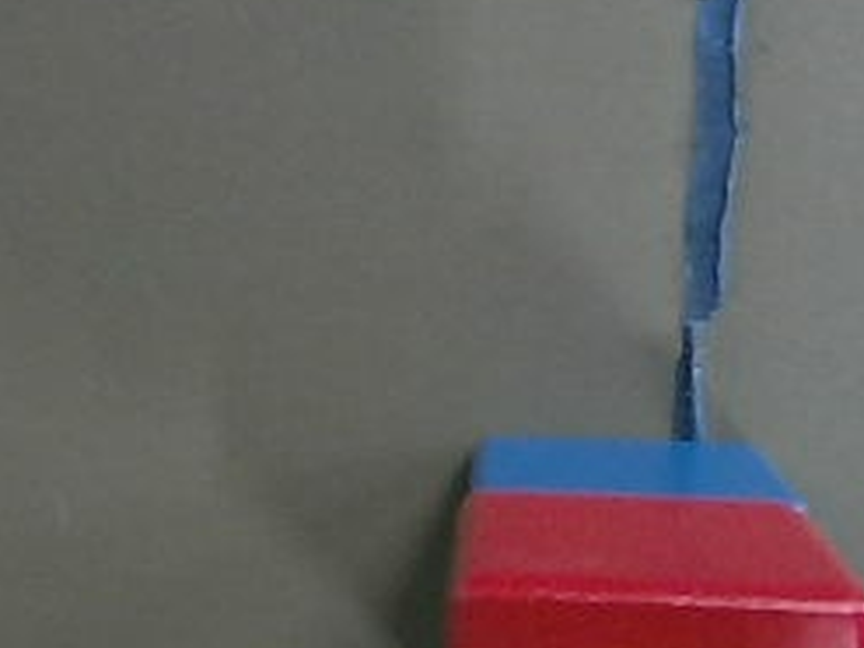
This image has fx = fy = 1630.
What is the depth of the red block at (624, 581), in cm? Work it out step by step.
Real size ≈ 4.9 cm
Opposite edges: (452, 581), (855, 581)
Apparent size = 855 − 452 = 403 px
Depth = focal length × real size ÷ apparent size = 1630 × 4.9 ÷ 403 = 19.8 cm
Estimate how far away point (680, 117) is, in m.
0.284
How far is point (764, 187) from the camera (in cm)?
28.4
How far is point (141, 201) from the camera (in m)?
0.282
